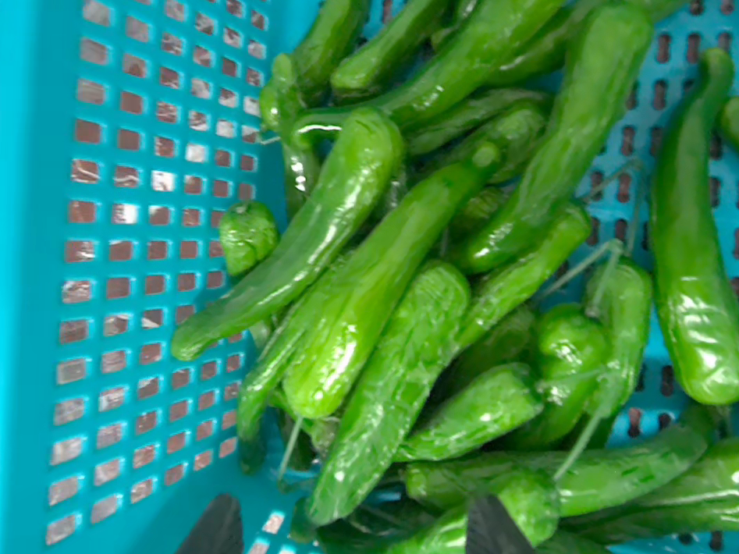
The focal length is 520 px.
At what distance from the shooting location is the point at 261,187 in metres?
0.216

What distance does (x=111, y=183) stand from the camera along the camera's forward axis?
0.152m

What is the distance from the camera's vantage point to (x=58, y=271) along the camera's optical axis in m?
0.141

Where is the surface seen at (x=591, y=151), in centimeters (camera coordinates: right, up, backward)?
(6.6, 3.6, -15.7)

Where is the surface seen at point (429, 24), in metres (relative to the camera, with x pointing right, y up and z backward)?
(0.022, 0.086, -0.185)

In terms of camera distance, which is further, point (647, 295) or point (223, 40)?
point (223, 40)

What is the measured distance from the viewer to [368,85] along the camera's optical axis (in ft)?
0.616

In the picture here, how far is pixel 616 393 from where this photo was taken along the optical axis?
0.166 meters

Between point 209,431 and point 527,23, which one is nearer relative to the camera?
point 527,23

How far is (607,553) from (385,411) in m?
0.083

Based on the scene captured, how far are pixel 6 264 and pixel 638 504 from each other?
0.634 feet

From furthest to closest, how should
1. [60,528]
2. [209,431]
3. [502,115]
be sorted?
1. [209,431]
2. [502,115]
3. [60,528]

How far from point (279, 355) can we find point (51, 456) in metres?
0.068

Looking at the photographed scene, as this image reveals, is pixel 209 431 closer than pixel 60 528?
No

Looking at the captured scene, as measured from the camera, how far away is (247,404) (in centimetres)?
19.0

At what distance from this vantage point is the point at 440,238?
17.3 centimetres

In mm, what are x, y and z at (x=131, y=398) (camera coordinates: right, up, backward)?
(-76, -35, -169)

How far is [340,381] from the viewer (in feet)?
0.511

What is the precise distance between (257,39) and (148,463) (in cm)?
15.2

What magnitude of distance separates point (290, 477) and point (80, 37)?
16.8cm

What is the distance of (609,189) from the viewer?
18.7 centimetres

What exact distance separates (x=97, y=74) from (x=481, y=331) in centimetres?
13.5

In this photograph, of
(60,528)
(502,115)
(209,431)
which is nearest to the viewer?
(60,528)
